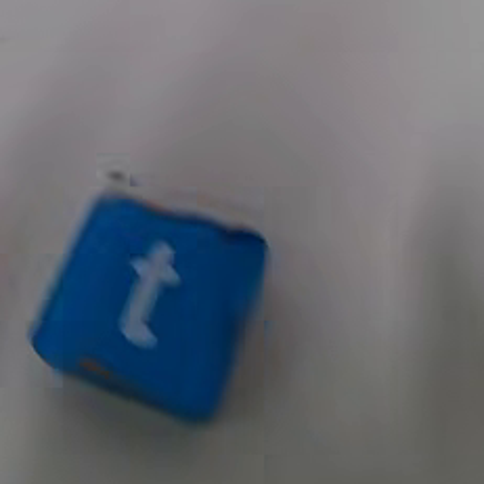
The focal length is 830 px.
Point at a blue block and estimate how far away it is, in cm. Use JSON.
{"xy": [156, 290], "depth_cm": 11.8}
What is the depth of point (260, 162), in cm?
14.8
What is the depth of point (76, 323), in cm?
11.7
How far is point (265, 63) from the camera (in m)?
0.161
